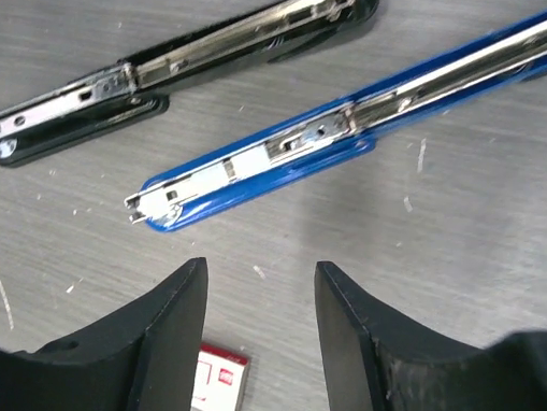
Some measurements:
(1) How far off is the spot at [432, 84] from whoever took this picture in centimetres? No need to be exact. Leave out the unit.
Solution: 20
(2) is the spot at [283, 287] behind the spot at [527, 196] depth-wise
(yes/no)
Solution: yes
(3) From the camera, how far is the spot at [515, 292] in centimetres? No need to be exact. Leave out the unit.
Solution: 21
